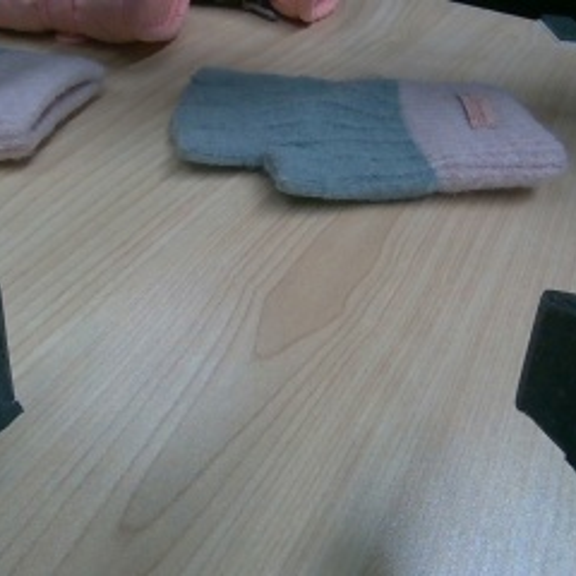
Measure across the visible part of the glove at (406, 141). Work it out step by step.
Physical span ≈ 15.6 cm
Edge pixels: (171, 128), (561, 150)
Span in the image = √((561 − 171)² + (150 − 128)²) = 391 px
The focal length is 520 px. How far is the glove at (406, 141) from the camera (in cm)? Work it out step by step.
Distance = focal length × physical span / span in the image = 520 × 15.6 / 391 = 20.7 cm
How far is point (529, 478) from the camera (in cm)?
12.8
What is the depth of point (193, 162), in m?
0.22
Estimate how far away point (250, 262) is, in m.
0.18
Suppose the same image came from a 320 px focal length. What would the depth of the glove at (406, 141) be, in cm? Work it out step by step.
Distance = focal length × physical span / span in the image = 320 × 15.6 / 391 = 12.8 cm
